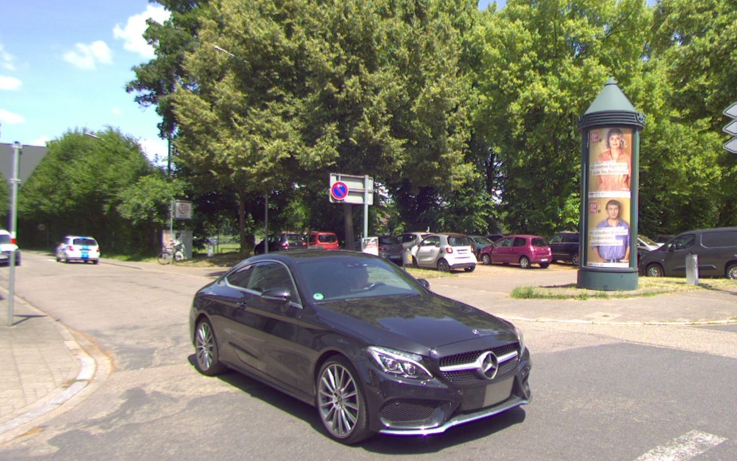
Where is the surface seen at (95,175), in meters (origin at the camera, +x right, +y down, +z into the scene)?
(-20.55, -4.01, 43.84)

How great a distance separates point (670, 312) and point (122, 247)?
37.8 meters

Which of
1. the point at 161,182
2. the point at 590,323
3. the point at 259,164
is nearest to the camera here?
the point at 590,323

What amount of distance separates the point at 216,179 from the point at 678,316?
96.3ft

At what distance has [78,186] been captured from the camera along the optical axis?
4043 cm

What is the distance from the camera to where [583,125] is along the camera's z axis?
45.2ft

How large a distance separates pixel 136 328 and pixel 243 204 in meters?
30.4

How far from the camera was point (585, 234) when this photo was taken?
13758mm

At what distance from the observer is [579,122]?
46.1 feet

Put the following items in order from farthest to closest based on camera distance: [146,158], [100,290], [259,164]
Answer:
[146,158] > [259,164] > [100,290]

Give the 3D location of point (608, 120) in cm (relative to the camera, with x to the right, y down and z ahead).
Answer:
(602, -264, 1325)

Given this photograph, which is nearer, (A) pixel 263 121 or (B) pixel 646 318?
(B) pixel 646 318

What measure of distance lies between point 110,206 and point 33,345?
35767 mm

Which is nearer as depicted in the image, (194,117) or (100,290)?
(100,290)

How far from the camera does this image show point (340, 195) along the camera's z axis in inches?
743

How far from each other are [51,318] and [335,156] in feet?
38.1

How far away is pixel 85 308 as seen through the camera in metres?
12.0

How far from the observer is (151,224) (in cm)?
3453

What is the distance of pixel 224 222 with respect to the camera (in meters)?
42.9

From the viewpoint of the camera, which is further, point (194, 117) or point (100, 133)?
point (100, 133)

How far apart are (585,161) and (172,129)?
29912 mm

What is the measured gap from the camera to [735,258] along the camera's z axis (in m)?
17.0

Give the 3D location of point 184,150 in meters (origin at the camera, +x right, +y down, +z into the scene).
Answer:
(-9.47, -3.99, 29.56)
